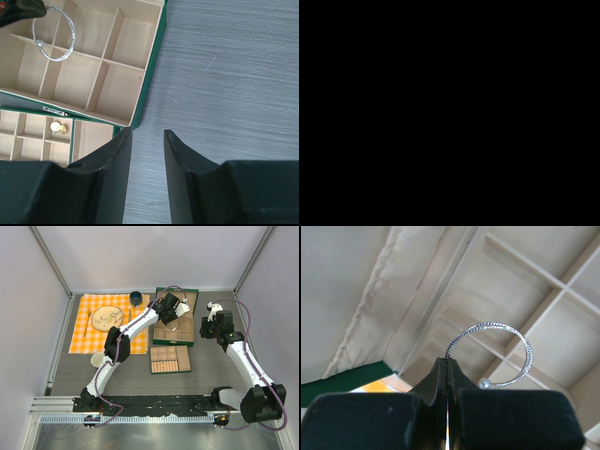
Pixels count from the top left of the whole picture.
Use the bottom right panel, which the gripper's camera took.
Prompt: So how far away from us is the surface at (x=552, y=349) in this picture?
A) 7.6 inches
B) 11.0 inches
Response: A

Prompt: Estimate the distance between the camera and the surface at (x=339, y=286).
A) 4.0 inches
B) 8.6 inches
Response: A

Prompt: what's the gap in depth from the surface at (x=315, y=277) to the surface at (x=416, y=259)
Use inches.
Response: 1.3 inches

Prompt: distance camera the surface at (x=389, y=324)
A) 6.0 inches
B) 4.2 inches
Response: A

